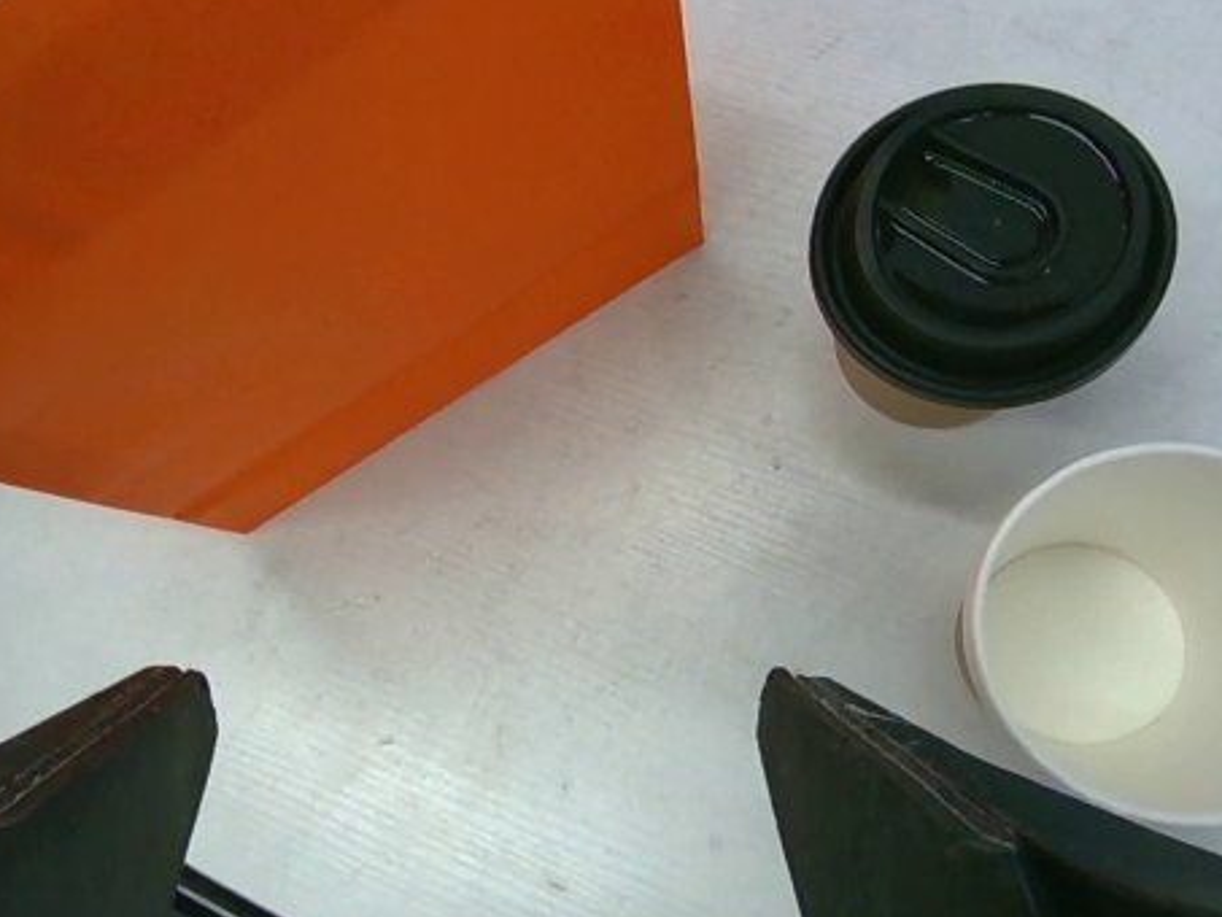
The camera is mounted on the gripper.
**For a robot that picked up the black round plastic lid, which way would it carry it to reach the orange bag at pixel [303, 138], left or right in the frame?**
left

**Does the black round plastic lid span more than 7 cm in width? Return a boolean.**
true

